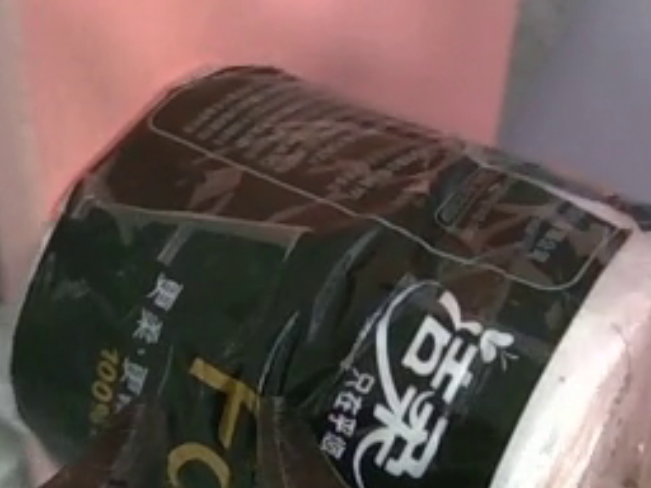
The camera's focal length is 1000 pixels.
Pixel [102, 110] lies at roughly 18.6 cm from the camera.
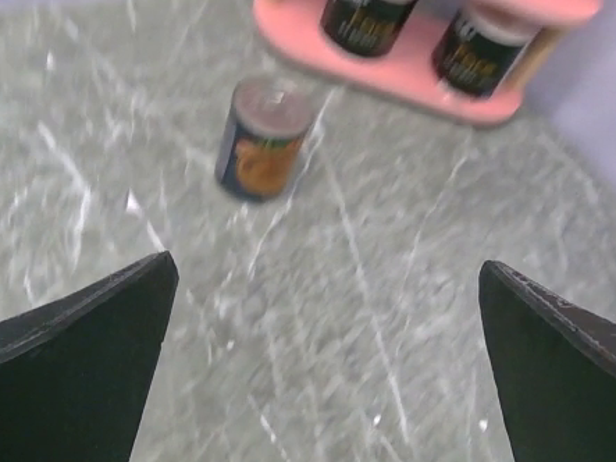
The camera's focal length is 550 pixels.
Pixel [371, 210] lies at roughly 59.9 cm from the camera.
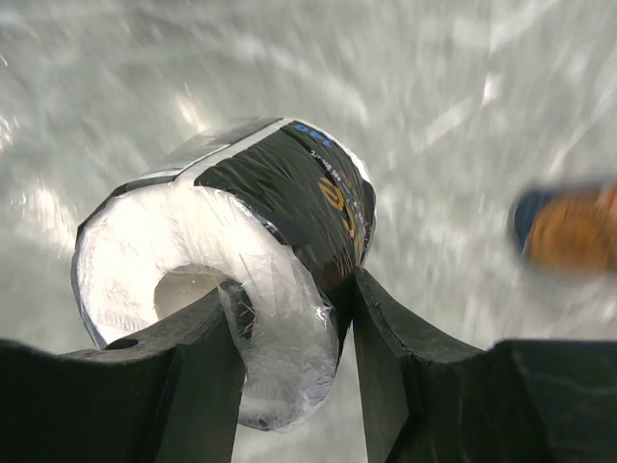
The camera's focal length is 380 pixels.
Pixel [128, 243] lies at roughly 10.9 cm from the camera.
